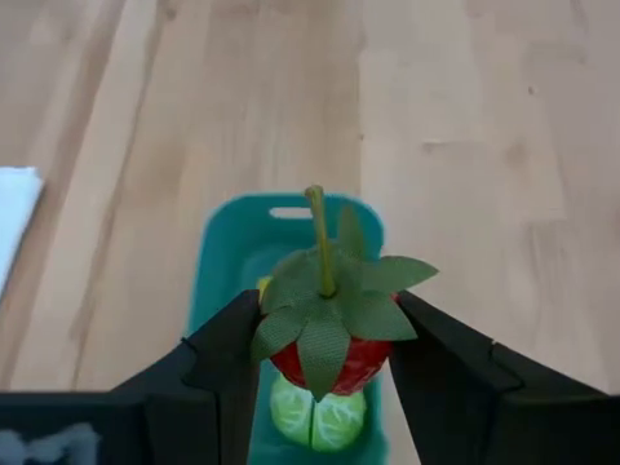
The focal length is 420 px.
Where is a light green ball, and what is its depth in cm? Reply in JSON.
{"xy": [336, 425], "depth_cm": 21.1}
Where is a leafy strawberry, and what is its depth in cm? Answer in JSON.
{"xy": [333, 322], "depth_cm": 8.1}
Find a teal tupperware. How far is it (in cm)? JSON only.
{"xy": [252, 234], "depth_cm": 27.6}
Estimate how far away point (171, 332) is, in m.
0.28
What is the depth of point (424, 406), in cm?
8.1
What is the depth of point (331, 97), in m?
0.35
